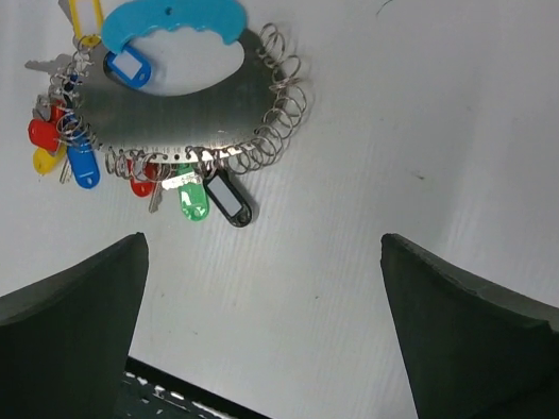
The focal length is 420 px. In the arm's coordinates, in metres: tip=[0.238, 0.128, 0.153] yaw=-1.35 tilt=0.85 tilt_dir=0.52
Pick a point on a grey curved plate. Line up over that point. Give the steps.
Grey curved plate: pixel (218, 116)
Going straight down, the gripper lands at: (331, 202)
Gap right in the picture ≈ -0.082 m
Gap up in the picture ≈ 0.060 m
Picture right, in the arm's axes = (cos(yaw), sin(yaw)) = (cos(-1.35), sin(-1.35)) = (0.219, -0.976)
Picture up, in the arm's axes = (-sin(yaw), cos(yaw)) = (0.976, 0.219)
Move = gap right × picture right + gap up × picture up = -0.082 × (0.219, -0.976) + 0.060 × (0.976, 0.219) = (0.041, 0.093) m
Target = tip + move = (0.238, 0.128) + (0.041, 0.093) = (0.279, 0.221) m
Distance to move = √(0.041² + 0.093²) = 0.102 m
Already lined up (within 0.02 m)? 0.102 ≥ 0.02, so no
